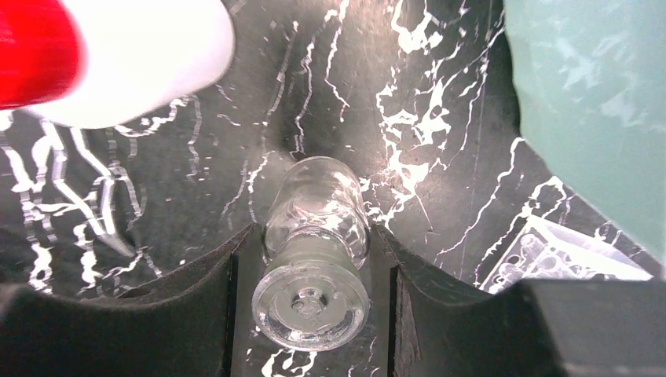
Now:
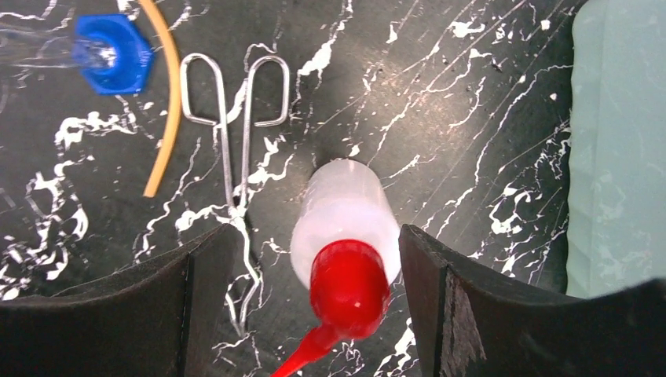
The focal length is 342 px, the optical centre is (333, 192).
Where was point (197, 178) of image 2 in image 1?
out of view
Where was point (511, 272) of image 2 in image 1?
[442, 107]
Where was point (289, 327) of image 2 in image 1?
[183, 234]
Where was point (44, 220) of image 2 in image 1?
out of view
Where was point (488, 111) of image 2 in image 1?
out of view
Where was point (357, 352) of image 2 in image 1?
hidden
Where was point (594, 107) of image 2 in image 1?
out of view
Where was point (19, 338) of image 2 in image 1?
on the gripper
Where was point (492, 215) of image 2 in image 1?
[396, 24]
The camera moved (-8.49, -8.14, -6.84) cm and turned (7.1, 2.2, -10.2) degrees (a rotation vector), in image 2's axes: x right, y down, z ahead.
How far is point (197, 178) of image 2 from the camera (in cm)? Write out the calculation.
Same point in image 1: out of view, so can't triangulate
Depth ~ 26.4 cm
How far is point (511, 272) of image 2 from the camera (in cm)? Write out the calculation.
Same point in image 1: (442, 107)
Lens distortion: small
Corrected for the turn = (442, 107) rotated by (-7.1, -2.2, 10.2) degrees = (435, 170)
Parallax in y = 170 - 272 = -102 px
Pixels from centre = 170 - 192 = -22 px
Depth = (focal length * move down - pixels from centre * move ahead) / parallax = (342 * (-8.14) - (-22) * (-6.84)) / (-102) = (-2783.88 - 150.48) / (-102) = -2934.36 / (-102) = 28.8 cm
